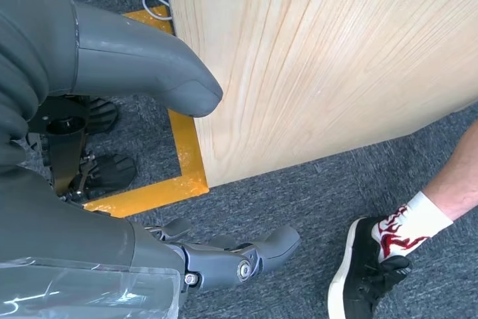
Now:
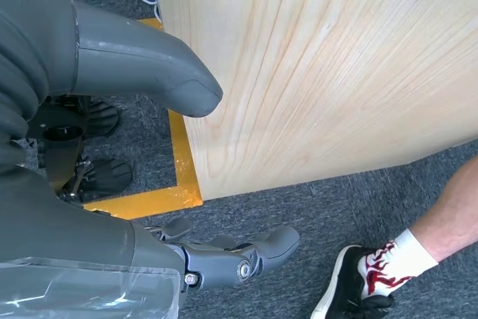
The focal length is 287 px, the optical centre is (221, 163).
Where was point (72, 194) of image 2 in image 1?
[79, 192]
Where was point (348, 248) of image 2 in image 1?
[358, 220]
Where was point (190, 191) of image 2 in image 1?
[195, 179]
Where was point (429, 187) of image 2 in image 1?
[432, 155]
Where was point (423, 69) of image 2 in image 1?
[426, 20]
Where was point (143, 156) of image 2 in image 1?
[146, 149]
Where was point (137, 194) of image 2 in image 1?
[143, 187]
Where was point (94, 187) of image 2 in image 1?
[99, 184]
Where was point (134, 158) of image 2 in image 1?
[137, 151]
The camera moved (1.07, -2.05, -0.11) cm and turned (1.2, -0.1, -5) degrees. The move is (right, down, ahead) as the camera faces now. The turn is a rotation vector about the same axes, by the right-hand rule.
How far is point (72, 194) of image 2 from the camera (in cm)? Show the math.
Match in image 1: (79, 192)
Lens distortion: small
Without the rotation = (79, 192) rotated by (-1.2, 0.1, 5) degrees = (77, 186)
Shift in y = 186 - 194 = -8 px, too small to triangulate
Depth ≈ 66.8 cm
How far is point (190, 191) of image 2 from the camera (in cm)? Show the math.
Match in image 1: (195, 179)
Lens distortion: small
Without the rotation = (195, 179) rotated by (-1.2, 0.1, 5) degrees = (194, 183)
Shift in y = 183 - 191 = -8 px, too small to triangulate
Depth ≈ 74.9 cm
